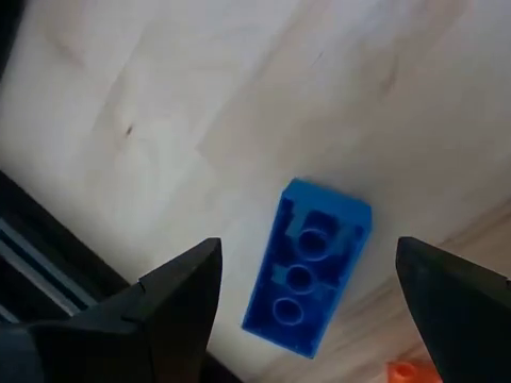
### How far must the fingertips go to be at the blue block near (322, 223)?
18 mm

